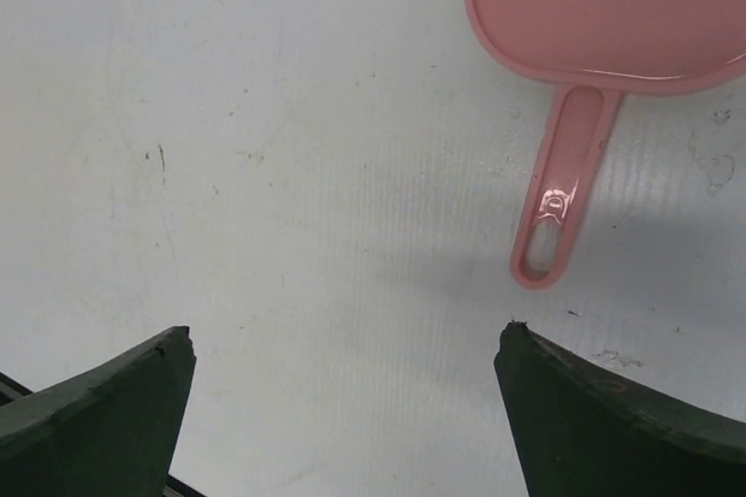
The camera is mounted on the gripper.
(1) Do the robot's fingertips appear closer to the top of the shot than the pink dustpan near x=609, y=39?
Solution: No.
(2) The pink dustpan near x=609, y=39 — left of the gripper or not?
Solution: No.
